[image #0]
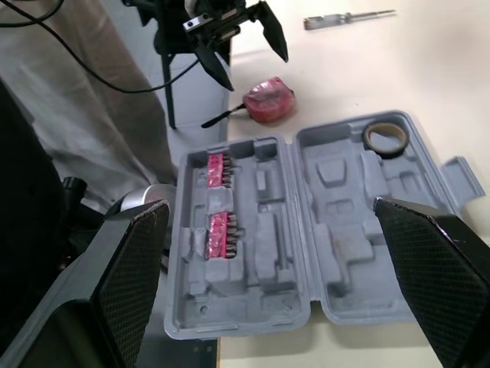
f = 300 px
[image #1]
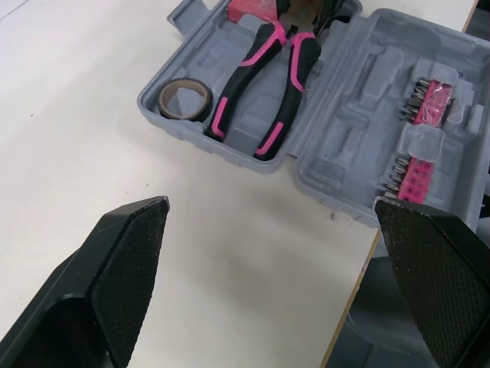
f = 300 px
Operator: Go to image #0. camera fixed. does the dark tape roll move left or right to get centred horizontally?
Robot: left
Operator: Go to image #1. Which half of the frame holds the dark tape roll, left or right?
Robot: left
